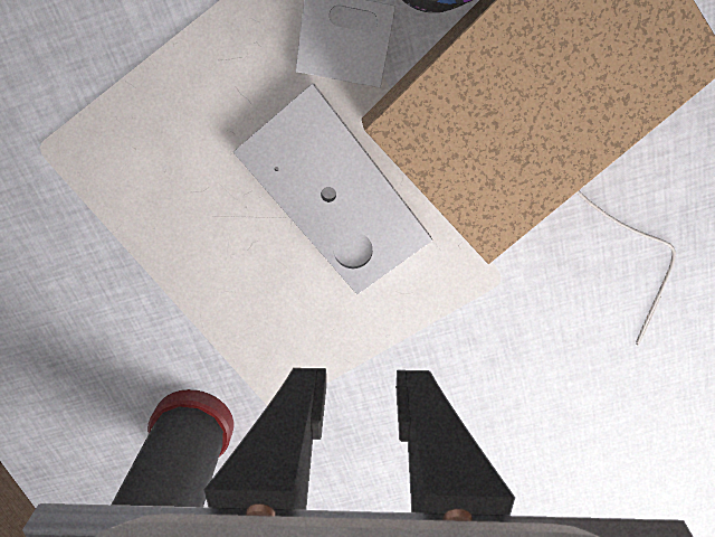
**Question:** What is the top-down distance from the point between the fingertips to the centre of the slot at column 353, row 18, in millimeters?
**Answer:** 115 mm

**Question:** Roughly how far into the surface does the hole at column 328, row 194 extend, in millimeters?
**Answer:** 13 mm

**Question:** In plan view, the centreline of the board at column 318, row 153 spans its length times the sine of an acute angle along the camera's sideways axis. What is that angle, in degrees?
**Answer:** 36 degrees

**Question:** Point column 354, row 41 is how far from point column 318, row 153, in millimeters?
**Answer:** 94 mm

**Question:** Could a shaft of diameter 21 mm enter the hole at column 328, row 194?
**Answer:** No

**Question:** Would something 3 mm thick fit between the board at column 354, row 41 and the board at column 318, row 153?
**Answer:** Yes

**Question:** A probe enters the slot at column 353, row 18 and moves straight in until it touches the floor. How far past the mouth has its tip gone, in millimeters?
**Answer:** 6 mm

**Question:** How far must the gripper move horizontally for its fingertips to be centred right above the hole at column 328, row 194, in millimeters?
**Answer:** 34 mm

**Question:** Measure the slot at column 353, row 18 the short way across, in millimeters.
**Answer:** 15 mm

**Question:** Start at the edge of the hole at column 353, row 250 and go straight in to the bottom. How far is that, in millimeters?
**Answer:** 6 mm

